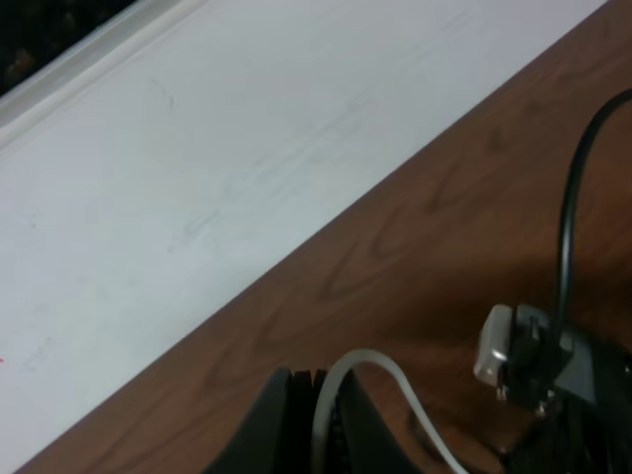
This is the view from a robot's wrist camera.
Prompt: Report the depth value at the spot at column 132, row 419. (Unit: millimetres) Answer in a sentence.
Response: The spot at column 132, row 419 lies at roughly 596 mm from the camera.

Prompt: Say which is more distant from the camera: the spot at column 381, row 346 or the spot at column 132, row 348. Answer in a sentence.
Response: Given the spot at column 381, row 346 and the spot at column 132, row 348, the farther one from the lens is the spot at column 132, row 348.

Prompt: How far into the scene is the spot at column 190, row 82, counting from the camera in millimetres? Answer in a sentence.
Response: The distance from the camera to the spot at column 190, row 82 is 463 mm.

Prompt: farther from camera: the spot at column 282, row 275 than the spot at column 468, row 327?
Response: yep

Prompt: Distance of the spot at column 63, row 95 from the lens in millimetres? Answer in a sentence.
Response: The z-distance from the camera to the spot at column 63, row 95 is 411 mm.

Prompt: what's the real distance the spot at column 63, row 95 to the spot at column 190, row 82
(Unit: millimetres) Answer in a sentence.
Response: The straight-line distance between the spot at column 63, row 95 and the spot at column 190, row 82 is 124 mm.

